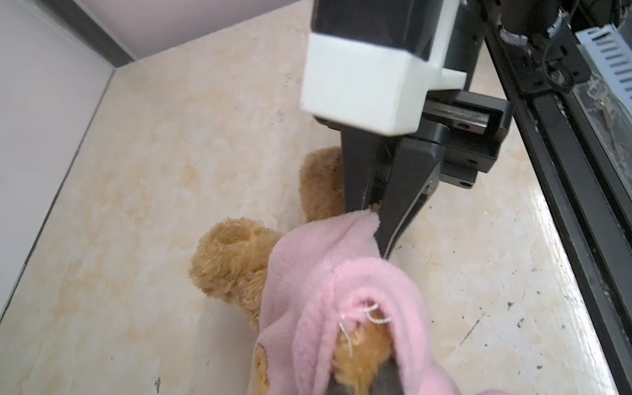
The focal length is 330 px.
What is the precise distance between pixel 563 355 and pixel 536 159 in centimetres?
16.9

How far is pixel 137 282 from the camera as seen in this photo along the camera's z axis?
1.461 feet

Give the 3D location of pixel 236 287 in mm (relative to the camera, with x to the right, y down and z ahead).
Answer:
(-51, 56, 230)

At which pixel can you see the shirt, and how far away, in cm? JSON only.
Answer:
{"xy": [342, 292], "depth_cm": 8.6}

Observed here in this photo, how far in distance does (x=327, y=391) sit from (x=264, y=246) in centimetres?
15.8

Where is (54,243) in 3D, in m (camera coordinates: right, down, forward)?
(-0.386, 0.064, 0.551)

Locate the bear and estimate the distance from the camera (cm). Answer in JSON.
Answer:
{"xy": [235, 261], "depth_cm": 22.9}

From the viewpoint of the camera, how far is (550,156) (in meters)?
0.30

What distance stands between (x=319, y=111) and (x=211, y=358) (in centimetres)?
33.4

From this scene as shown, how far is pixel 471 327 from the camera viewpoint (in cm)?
26.5

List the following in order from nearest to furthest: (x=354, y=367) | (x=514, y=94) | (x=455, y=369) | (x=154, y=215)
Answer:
(x=354, y=367) → (x=455, y=369) → (x=514, y=94) → (x=154, y=215)

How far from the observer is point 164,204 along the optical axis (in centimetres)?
49.4

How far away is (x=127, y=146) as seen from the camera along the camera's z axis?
1.969 ft

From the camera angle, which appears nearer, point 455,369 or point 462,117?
point 462,117

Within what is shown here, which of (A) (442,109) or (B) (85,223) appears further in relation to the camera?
(B) (85,223)

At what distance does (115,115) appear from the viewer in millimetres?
665

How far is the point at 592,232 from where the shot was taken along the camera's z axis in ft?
0.83

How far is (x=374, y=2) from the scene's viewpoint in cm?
7.8

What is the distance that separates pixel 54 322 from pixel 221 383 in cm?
27.7
